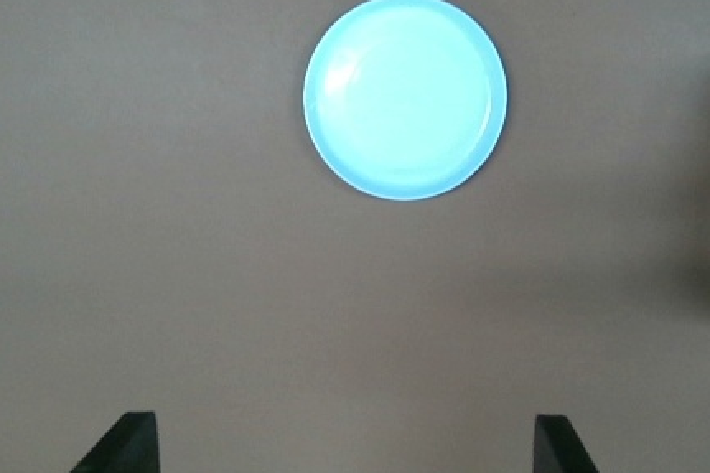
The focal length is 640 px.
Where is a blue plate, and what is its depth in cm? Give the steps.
Pixel: (404, 86)
Endpoints: (303, 97), (506, 97)
Size in the image = 506 - 303 = 203 px
Real size ~ 18.6 cm
Depth = focal length * real size / size in the image = 640 * 18.6 / 203 = 58.6 cm
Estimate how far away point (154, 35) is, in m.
0.60
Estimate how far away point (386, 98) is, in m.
0.59
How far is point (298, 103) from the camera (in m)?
0.61
